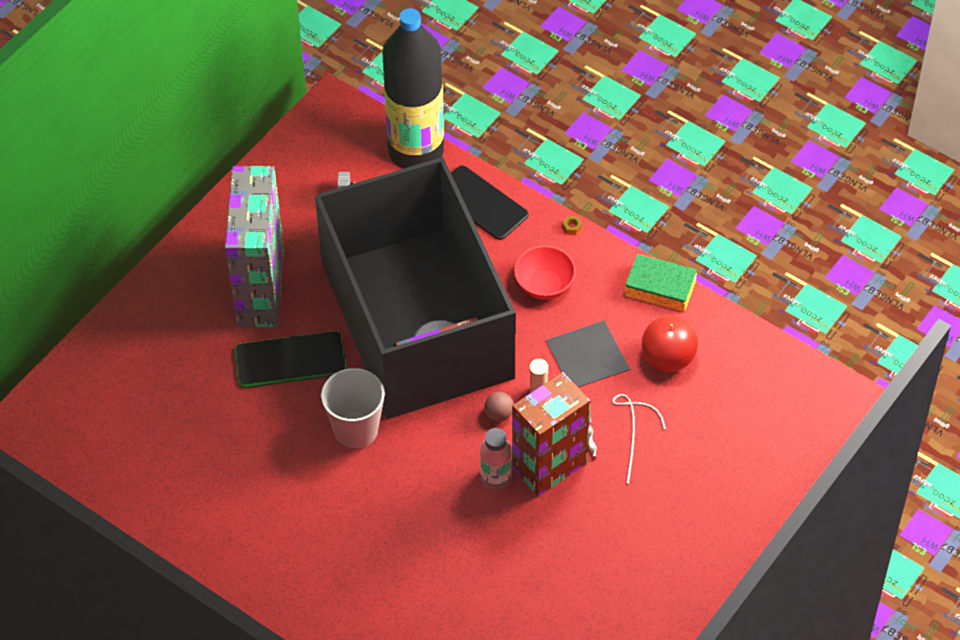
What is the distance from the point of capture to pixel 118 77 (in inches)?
141.85

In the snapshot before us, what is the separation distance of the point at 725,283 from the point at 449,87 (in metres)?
0.71

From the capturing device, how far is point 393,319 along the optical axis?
12.244ft

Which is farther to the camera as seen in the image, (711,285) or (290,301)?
(711,285)

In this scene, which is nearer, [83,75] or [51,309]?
[83,75]

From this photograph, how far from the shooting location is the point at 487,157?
485.4cm

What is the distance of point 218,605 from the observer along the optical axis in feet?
10.28

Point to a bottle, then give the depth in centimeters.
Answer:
(495, 459), 350.3 centimeters

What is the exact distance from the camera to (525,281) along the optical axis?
3.76m

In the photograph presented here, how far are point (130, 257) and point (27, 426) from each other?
0.38m

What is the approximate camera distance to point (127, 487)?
3573 mm

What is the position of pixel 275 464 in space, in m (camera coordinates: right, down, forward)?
(-0.294, 0.207, 3.593)

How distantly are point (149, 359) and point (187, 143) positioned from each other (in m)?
0.38

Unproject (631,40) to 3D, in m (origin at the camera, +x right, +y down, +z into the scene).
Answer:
(0.304, -0.561, 5.022)

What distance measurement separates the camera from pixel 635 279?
3.74 meters

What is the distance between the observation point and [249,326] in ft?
12.23

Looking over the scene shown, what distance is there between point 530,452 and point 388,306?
0.39 meters

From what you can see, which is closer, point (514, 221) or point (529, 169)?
point (514, 221)
